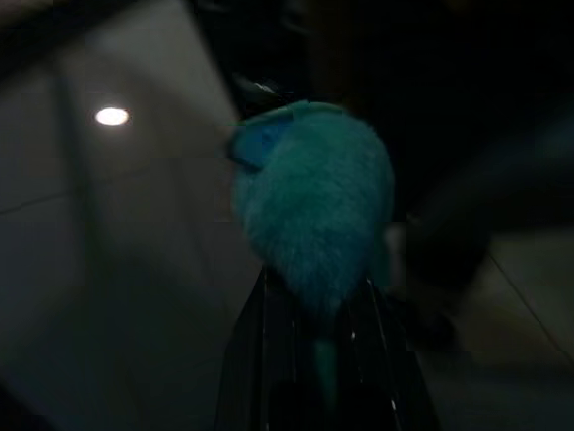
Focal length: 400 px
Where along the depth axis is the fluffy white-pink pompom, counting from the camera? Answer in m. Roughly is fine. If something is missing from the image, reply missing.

missing

Can the camera see the teal pompom right now?

yes

